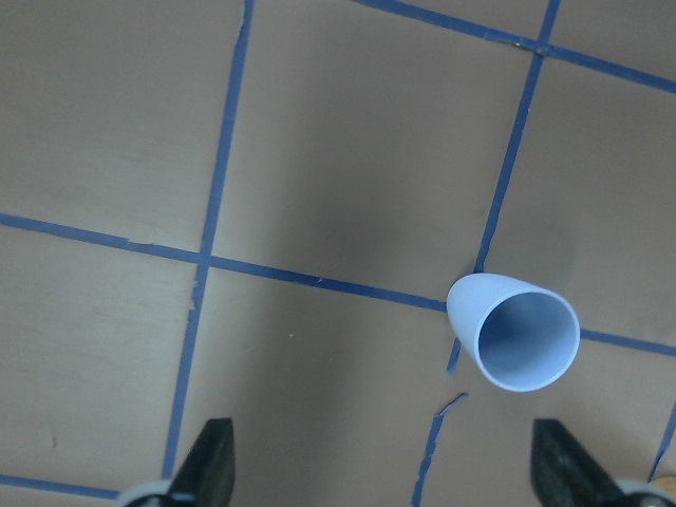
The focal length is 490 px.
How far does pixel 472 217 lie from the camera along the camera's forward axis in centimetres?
45.9

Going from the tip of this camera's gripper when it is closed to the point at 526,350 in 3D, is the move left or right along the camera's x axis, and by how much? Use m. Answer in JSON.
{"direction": "right", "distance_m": 0.147}

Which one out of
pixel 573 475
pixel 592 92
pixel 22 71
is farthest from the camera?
pixel 592 92

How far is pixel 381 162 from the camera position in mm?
443

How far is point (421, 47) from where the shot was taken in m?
0.427

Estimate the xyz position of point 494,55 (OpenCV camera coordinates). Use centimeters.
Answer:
(13.5, -17.5, 43.3)

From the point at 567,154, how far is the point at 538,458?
1.247 feet

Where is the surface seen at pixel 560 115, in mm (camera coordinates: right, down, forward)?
(199, -126, 447)

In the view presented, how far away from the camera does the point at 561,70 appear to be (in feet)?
1.441

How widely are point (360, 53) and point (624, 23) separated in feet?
0.787

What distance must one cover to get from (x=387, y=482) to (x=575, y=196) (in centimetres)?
34.1

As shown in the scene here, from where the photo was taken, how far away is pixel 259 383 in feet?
1.558

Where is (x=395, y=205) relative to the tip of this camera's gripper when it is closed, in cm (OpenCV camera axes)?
(3.7, -10.2, 29.1)

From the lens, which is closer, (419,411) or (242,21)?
(242,21)

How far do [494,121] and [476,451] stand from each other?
330 mm

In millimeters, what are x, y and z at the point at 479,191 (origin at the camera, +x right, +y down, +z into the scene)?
(127, -57, 455)

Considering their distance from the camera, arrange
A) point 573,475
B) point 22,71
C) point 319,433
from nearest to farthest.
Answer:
point 573,475
point 22,71
point 319,433

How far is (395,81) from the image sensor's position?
43.1 centimetres

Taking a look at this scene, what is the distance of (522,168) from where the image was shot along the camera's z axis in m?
0.454

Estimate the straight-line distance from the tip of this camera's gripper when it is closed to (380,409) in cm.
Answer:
34.4

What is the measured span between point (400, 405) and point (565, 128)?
0.308m

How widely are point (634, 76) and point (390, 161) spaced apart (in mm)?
236

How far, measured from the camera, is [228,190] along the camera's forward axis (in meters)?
0.438

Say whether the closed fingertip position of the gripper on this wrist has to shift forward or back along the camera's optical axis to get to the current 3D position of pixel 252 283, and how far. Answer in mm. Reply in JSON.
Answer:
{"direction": "forward", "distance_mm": 295}

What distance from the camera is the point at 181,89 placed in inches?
16.49

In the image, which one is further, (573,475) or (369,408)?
(369,408)
